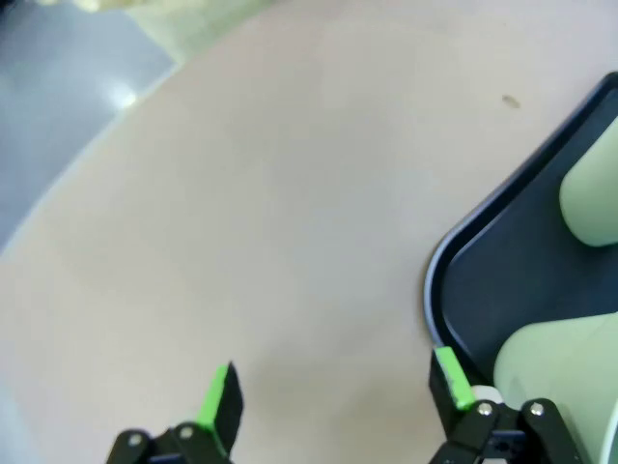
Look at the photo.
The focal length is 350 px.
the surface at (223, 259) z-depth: 259 millimetres
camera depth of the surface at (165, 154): 288 millimetres
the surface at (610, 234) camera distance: 167 millimetres
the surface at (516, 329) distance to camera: 208 millimetres
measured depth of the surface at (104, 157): 305 millimetres
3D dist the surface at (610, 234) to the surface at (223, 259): 276 millimetres
